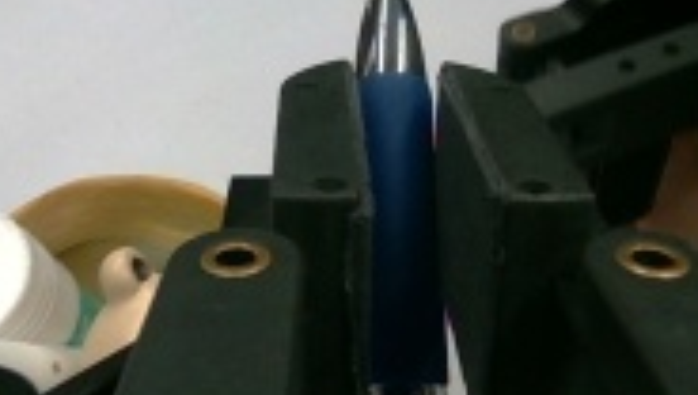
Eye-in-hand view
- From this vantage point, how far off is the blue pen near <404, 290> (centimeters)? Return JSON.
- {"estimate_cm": 9.4}
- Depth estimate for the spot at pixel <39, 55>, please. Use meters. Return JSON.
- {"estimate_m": 0.388}
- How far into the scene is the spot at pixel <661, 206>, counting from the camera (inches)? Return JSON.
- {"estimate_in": 7.6}
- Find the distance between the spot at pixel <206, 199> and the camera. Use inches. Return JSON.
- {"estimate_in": 8.0}
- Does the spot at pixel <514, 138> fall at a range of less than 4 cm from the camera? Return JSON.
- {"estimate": false}
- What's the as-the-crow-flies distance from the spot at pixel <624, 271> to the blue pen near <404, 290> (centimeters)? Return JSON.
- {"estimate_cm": 3.2}
